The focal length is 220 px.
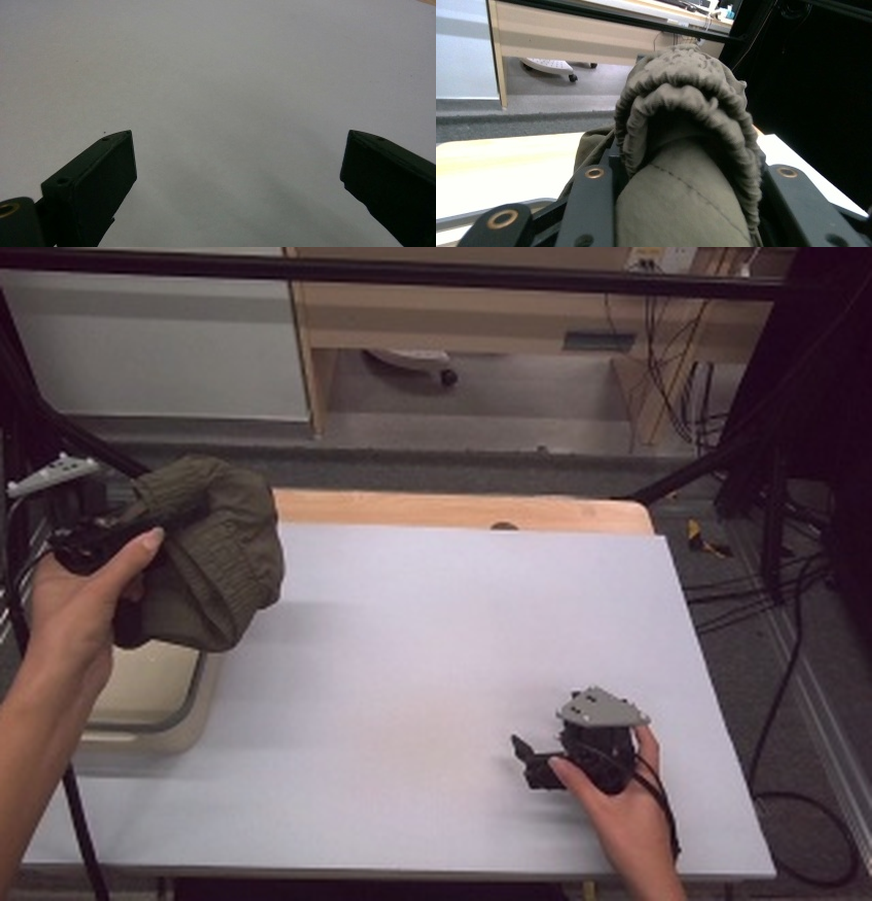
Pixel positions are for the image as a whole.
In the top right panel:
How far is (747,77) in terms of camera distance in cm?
153.4

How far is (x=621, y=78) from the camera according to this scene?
6.749 feet

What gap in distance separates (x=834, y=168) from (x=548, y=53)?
1.632m

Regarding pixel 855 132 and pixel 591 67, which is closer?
pixel 855 132

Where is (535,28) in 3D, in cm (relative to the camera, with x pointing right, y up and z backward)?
(-62.8, 50.2, -116.8)

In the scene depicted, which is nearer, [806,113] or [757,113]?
[806,113]

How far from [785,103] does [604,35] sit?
1193 millimetres

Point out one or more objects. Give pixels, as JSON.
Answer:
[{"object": "gathered elastic hem", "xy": [693, 110]}]

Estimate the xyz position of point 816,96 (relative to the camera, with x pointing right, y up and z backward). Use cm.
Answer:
(88.9, 15.0, -121.0)

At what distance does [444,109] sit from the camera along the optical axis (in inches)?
45.94

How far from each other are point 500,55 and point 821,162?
5.769 ft

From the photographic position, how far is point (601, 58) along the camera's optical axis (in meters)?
1.445

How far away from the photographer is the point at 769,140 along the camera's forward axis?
0.658 m

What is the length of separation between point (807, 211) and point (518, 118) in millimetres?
1479

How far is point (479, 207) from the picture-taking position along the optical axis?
11.51 inches

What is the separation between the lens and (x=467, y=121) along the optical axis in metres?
1.160

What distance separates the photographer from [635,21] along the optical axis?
1.067 meters

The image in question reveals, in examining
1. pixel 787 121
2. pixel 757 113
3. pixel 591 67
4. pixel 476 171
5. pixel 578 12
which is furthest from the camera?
pixel 591 67
